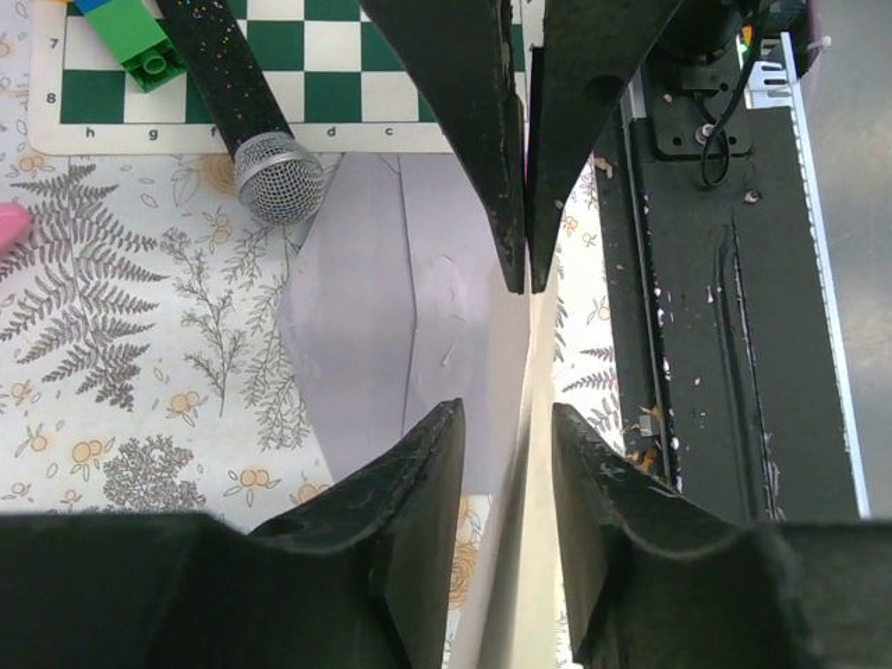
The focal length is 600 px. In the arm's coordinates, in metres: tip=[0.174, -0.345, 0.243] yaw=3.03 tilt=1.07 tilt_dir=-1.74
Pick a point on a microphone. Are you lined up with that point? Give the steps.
Microphone: pixel (280, 180)
Spot straight below the gripper: (469, 443)
Offset right in the picture ≈ -0.111 m
Offset up in the picture ≈ 0.143 m
Picture right, in the arm's axes = (cos(yaw), sin(yaw)) = (cos(3.03), sin(3.03)) = (-0.994, 0.111)
Picture up, in the arm's axes = (-sin(yaw), cos(yaw)) = (-0.111, -0.994)
Move = offset right · picture right + offset up · picture up = -0.111 · (-0.994, 0.111) + 0.143 · (-0.111, -0.994) = (0.094, -0.154) m
Goal = tip + move = (0.174, -0.345) + (0.094, -0.154) = (0.268, -0.499) m
Length of the move = √(0.094² + (-0.154)²) = 0.180 m
Lined up (within 0.02 m)? 0.180 ≥ 0.02, so no
